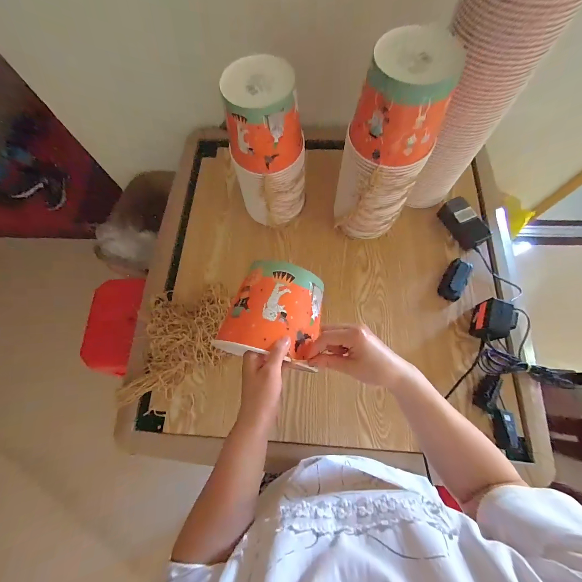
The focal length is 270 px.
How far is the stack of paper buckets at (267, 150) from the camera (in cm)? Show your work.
Opposite edges: (252, 54), (276, 226)
Actual span ≈ 38.5 cm
Apparent span = √((276 − 252)² + (226 − 54)²) = 174 px
Distance from the camera = focal length × actual span / apparent span = 270 × 38.5 / 174 = 59.7 cm
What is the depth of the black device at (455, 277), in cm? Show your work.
Opposite edges: (465, 261), (445, 300)
Actual span ≈ 10.5 cm
Apparent span = √((465 − 445)² + (300 − 261)²) = 44 px
Distance from the camera = focal length × actual span / apparent span = 270 × 10.5 / 44 = 64.4 cm
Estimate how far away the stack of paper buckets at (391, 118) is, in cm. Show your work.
Opposite edges: (430, 24), (359, 239)
Actual span ≈ 46.3 cm
Apparent span = √((430 − 359)² + (239 − 24)²) = 226 px
Distance from the camera = focal length × actual span / apparent span = 270 × 46.3 / 226 = 55.3 cm
